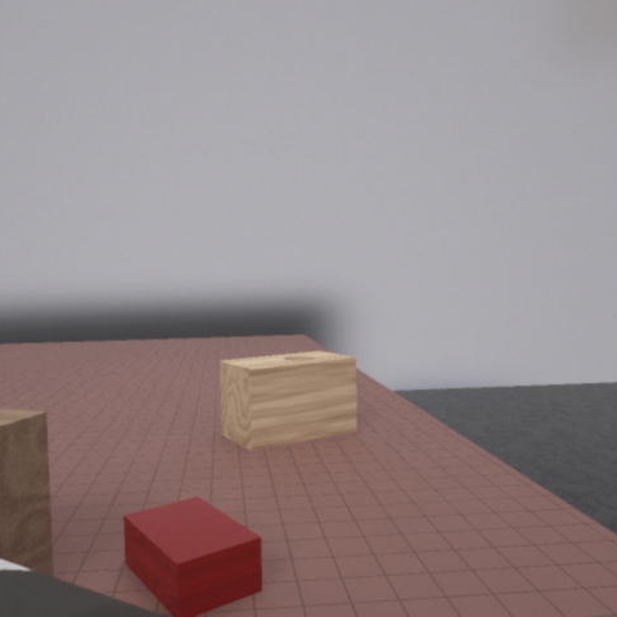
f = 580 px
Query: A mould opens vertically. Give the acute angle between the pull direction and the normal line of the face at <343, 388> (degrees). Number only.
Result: 90
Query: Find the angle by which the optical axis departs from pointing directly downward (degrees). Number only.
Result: 87
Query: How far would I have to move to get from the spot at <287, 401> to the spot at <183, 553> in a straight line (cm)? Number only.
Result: 18
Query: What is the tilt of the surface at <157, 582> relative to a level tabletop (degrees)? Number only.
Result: 90
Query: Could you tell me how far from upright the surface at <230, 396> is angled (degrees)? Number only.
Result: 0
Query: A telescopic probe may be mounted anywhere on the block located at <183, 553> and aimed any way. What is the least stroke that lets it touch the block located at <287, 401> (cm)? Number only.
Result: 12
